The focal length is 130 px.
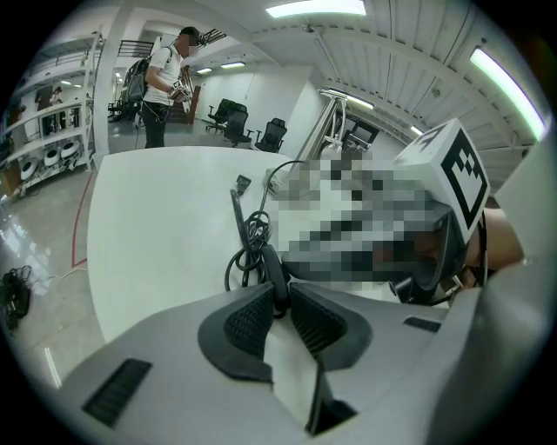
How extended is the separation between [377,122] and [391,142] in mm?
782

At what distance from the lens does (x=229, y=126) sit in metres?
2.42

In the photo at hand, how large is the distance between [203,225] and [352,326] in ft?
0.57

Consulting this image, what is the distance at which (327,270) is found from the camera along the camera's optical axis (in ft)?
0.30

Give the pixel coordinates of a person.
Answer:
(166, 83)

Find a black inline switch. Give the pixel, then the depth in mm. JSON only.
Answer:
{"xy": [276, 277], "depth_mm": 109}

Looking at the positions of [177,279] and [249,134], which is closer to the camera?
[177,279]

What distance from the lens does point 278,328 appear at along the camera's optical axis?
9.7cm

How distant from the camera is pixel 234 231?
6.56 inches

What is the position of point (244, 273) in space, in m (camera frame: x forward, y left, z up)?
(0.132, 0.037, -0.056)

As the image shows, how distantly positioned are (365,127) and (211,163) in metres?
5.41

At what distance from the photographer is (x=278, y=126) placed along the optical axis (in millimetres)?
2546

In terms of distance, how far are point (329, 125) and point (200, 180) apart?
0.28 meters

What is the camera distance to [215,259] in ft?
0.42

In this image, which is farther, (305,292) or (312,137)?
(312,137)

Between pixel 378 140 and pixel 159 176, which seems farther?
pixel 378 140

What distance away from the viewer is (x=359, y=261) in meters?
0.08

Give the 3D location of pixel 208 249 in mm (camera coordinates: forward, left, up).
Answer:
(133, 78, -31)

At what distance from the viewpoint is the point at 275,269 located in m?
0.11
